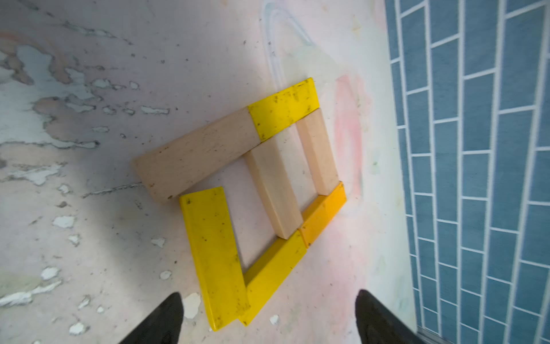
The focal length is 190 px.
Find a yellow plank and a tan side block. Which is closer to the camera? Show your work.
Yellow plank: at (266, 275), depth ≈ 17.7 cm
Tan side block: at (176, 165), depth ≈ 12.7 cm
Comparison: 12.7 < 17.7
Answer: tan side block
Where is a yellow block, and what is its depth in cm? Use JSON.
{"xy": [276, 112], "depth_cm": 17.4}
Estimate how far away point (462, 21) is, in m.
0.31
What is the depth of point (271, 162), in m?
0.17
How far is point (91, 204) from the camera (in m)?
0.11
